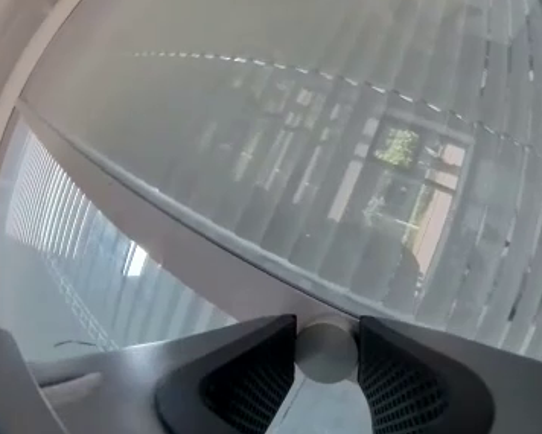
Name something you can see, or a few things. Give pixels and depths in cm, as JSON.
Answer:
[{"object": "small round grey knob", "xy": [328, 349], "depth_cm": 9.9}]

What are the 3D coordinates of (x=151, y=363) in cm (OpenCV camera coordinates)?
(-3.6, 4.2, 6.0)

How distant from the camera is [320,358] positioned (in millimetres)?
99

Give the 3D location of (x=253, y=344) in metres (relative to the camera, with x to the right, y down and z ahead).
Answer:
(-0.007, 0.044, 0.075)

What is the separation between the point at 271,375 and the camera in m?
0.085

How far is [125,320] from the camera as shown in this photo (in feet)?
0.568

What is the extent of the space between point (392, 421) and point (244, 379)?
0.057 m

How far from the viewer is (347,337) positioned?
0.096m

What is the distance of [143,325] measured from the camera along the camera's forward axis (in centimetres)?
16.5

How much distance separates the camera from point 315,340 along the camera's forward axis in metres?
0.100

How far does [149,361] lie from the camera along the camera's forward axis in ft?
0.198

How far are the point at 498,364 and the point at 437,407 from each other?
2.3cm

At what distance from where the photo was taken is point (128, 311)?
17.3cm

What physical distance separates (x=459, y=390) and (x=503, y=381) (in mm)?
14
